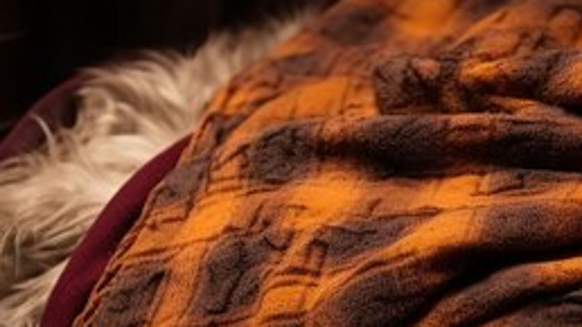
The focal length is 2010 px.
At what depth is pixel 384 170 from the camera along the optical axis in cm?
162

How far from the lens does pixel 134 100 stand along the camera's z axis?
6.64 ft

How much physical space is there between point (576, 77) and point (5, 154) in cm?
64

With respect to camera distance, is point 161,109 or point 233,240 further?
point 161,109

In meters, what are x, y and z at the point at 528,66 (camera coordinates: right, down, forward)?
(0.19, -0.08, 1.61)

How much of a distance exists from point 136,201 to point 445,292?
382 mm

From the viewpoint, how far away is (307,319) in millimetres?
1423

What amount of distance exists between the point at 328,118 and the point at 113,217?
0.66ft

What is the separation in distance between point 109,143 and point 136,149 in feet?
0.10

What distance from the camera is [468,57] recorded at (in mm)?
1656

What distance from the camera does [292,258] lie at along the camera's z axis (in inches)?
59.8

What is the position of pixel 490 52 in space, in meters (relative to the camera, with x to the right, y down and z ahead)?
(0.17, -0.09, 1.68)

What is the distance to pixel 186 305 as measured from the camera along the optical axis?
1533 millimetres

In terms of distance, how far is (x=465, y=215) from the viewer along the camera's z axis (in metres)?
1.46

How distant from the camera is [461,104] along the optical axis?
1648 mm

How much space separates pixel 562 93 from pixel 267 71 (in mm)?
418

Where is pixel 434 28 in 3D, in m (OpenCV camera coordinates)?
(0.15, -0.14, 2.05)

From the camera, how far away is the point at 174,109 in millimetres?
2019

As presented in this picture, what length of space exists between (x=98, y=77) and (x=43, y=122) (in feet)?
0.34

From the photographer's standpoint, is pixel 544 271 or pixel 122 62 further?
pixel 122 62

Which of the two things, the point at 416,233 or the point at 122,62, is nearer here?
the point at 416,233
